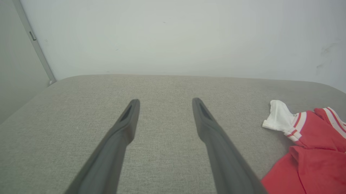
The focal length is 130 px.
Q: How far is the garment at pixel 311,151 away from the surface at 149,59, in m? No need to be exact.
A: roughly 0.58 metres
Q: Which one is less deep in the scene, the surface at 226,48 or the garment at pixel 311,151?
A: the garment at pixel 311,151
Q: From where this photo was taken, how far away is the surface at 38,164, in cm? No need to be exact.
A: roughly 20 centimetres
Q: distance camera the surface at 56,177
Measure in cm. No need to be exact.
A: roughly 19 centimetres
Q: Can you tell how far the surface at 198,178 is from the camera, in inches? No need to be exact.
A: roughly 8 inches
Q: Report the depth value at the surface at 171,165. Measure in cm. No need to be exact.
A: roughly 21 centimetres
